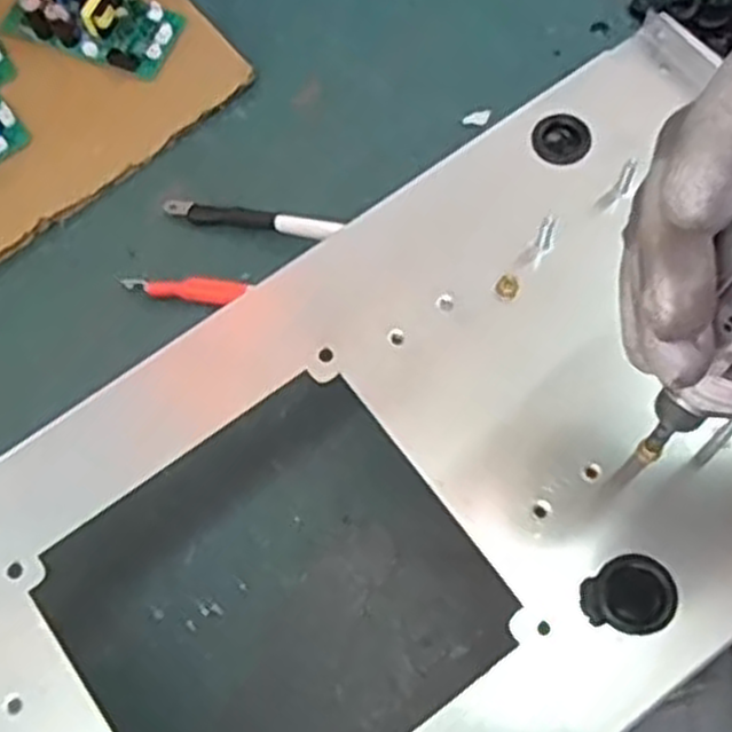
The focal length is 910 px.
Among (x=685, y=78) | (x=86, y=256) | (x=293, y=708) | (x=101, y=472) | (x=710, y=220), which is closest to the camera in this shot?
(x=710, y=220)

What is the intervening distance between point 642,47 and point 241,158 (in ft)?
0.872

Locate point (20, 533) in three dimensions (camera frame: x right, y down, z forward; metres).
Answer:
(-0.139, 0.067, 0.364)

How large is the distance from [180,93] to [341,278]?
291mm

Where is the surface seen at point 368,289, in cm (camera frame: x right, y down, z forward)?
(0.1, -3.2, 39.0)

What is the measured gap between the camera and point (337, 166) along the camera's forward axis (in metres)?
0.594

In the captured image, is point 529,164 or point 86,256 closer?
point 529,164

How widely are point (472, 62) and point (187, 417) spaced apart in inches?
14.13

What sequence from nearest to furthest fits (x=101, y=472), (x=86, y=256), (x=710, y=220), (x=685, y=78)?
(x=710, y=220) < (x=101, y=472) < (x=685, y=78) < (x=86, y=256)

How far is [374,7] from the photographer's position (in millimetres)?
644

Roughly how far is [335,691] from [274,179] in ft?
1.035

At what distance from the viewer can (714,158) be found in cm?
19.8

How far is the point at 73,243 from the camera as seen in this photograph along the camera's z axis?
0.583 metres

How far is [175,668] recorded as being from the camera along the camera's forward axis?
18.74 inches

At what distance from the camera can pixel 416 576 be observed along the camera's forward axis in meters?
0.490

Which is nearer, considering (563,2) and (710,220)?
(710,220)

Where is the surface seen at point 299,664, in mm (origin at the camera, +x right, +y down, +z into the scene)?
(-36, 161, 481)

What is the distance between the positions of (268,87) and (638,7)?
0.818 ft

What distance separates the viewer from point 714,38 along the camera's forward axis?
612 millimetres

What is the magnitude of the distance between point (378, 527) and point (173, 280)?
19.8 centimetres

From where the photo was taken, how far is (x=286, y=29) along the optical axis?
2.101 ft

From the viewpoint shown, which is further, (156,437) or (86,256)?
(86,256)

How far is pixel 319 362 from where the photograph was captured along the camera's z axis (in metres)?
0.381
